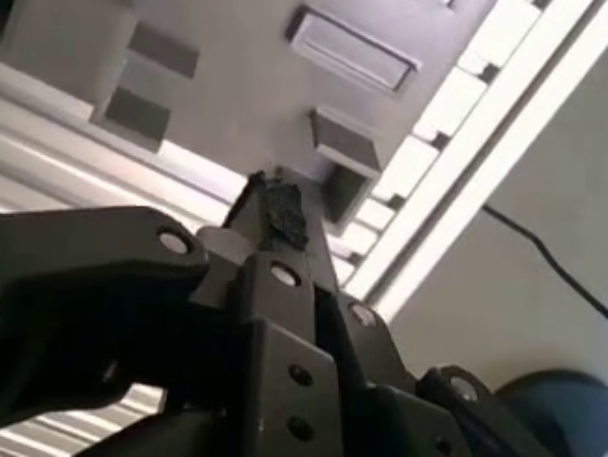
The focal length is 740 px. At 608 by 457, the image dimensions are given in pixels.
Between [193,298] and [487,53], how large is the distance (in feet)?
0.92

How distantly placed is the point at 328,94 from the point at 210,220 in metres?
0.09

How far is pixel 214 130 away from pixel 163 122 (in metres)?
0.03

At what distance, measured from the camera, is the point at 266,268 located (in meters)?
0.12

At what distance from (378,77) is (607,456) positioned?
1.56 meters

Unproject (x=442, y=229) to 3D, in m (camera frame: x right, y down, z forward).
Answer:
(0.073, 0.001, 0.401)

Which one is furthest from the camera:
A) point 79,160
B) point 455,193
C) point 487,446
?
point 455,193

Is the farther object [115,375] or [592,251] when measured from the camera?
[592,251]

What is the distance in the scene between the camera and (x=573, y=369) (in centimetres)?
150.5

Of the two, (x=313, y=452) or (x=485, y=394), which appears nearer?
(x=313, y=452)

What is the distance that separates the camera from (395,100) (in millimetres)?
352

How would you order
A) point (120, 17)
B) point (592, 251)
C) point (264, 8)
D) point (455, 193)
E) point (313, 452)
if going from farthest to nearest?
1. point (592, 251)
2. point (455, 193)
3. point (264, 8)
4. point (120, 17)
5. point (313, 452)

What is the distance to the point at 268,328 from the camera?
0.10 metres

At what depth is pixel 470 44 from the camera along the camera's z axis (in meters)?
0.35

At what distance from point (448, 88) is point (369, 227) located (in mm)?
84

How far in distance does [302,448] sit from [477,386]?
47 millimetres

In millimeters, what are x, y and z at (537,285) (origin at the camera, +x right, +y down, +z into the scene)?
(429, 106, 1391)

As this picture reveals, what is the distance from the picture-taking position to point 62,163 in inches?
14.51

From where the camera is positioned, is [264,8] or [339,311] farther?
[264,8]

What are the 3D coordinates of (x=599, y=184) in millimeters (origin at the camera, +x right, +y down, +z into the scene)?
(499, -74, 1290)

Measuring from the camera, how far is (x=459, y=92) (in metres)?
0.36

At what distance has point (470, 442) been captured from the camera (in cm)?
10.5

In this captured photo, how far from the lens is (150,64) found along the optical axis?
303 mm
